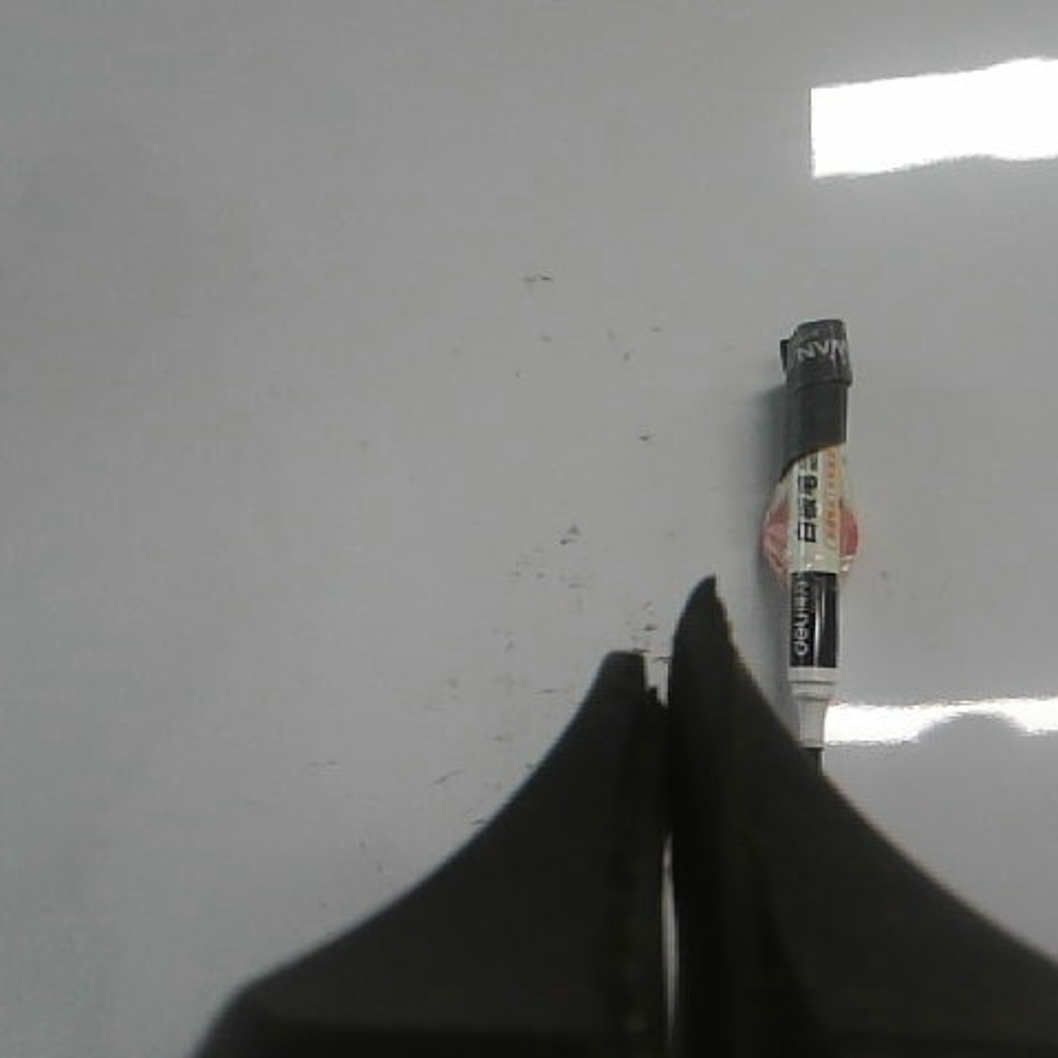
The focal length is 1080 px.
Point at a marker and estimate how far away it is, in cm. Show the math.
Pixel: (818, 527)
Opposite edges: (810, 323), (825, 717)
Size in the image = sqrt((825 - 810)**2 + (717 - 323)**2) = 394 px
Physical size ~ 12.1 cm
Distance = focal length * physical size / size in the image = 1080 * 12.1 / 394 = 33.2 cm
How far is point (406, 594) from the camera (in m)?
0.35
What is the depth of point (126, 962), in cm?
32.6
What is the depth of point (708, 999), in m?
0.08
